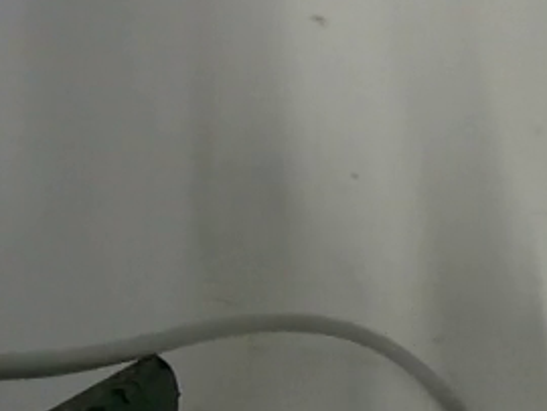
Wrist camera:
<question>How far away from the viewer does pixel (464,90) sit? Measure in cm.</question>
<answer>20.4 centimeters</answer>
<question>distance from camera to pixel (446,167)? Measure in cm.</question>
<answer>19.9 centimeters</answer>
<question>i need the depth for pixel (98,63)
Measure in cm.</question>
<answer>19.7 centimeters</answer>
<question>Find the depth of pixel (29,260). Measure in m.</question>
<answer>0.186 meters</answer>
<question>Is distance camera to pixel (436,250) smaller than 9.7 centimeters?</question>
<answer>No</answer>
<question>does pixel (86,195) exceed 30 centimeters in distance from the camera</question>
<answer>No</answer>
